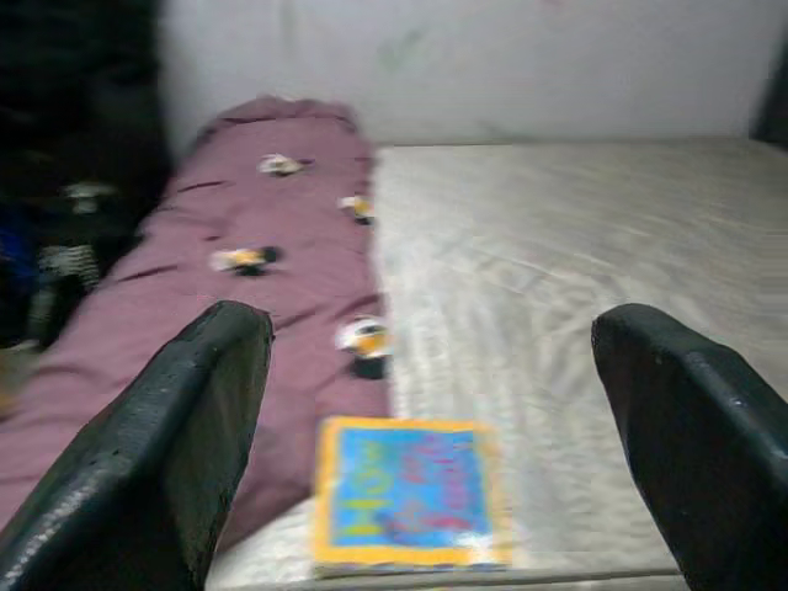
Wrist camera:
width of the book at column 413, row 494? approximately 18.4 cm
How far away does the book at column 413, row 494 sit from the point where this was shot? approximately 49.9 cm
